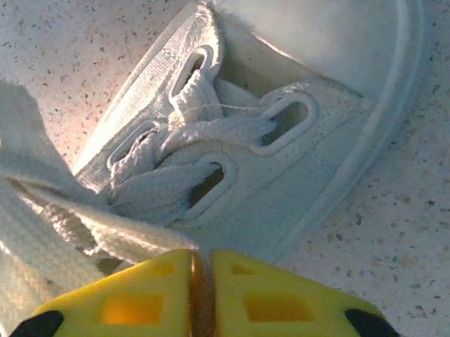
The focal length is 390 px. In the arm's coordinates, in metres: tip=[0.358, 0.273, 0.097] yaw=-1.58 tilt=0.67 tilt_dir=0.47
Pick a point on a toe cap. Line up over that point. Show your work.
Toe cap: at (324, 5)
Where the gripper would land: (233, 246)
Error right in the picture ≈ 0.030 m
Error up in the picture ≈ 0.073 m
Picture right, in the arm's axes = (cos(yaw), sin(yaw)) = (cos(-1.58), sin(-1.58)) = (-0.009, -1.000)
Picture up, in the arm's axes = (-sin(yaw), cos(yaw)) = (1.000, -0.009)
Move = error right · picture right + error up · picture up = 0.030 · (-0.009, -1.000) + 0.073 · (1.000, -0.009) = (0.073, -0.031) m
New position = tip + move = (0.358, 0.273) + (0.073, -0.031) = (0.431, 0.242) m
Length of the move = √(0.073² + (-0.031)²) = 0.079 m
Lined up before moving (within 0.02 m)? 0.079 ≥ 0.02, so no
